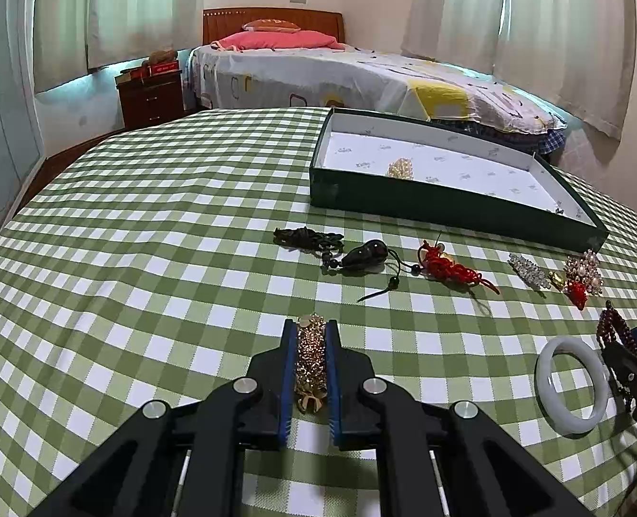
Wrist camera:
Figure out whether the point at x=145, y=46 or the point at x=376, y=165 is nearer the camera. point at x=376, y=165
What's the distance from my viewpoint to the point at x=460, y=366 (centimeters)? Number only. 13.6
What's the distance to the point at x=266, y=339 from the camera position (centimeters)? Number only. 14.4
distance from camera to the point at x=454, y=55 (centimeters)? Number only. 144.5
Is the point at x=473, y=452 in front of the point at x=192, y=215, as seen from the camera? yes
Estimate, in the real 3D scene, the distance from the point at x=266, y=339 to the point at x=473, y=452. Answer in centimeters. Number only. 11.3
